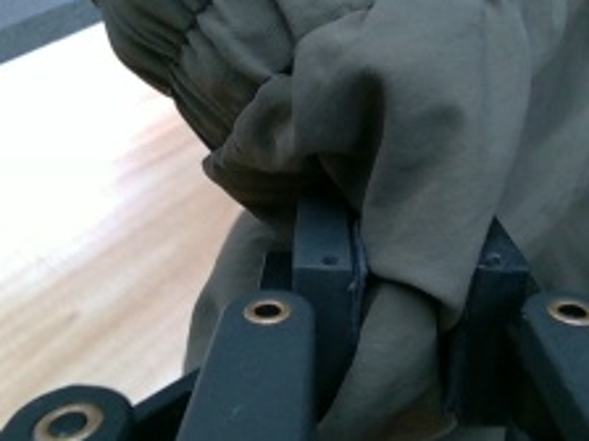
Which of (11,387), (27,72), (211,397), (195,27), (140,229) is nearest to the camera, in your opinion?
(211,397)

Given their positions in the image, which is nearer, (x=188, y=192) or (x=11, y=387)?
(x=11, y=387)

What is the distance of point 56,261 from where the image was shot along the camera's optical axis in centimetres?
28.3

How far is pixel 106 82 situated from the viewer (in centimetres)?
36.5

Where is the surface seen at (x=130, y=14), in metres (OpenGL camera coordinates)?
(-0.030, 0.038, -0.104)

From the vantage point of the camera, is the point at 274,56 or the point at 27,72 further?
the point at 27,72

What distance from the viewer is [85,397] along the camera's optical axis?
0.216 feet

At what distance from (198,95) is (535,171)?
0.083 meters

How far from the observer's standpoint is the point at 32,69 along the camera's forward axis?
372 millimetres

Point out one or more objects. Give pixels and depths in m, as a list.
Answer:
- cloth [408,271]: 0.083 m

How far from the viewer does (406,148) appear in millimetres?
84

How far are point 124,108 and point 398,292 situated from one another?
0.301 metres

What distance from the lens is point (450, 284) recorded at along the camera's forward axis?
8.1 cm

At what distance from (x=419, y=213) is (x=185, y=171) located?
25.1 centimetres

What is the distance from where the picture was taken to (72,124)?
341mm

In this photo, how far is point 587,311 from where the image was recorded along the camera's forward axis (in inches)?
2.85

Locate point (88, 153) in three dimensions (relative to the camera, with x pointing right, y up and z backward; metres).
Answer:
(-0.115, 0.038, -0.327)

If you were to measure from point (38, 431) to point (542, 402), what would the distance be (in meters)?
0.057
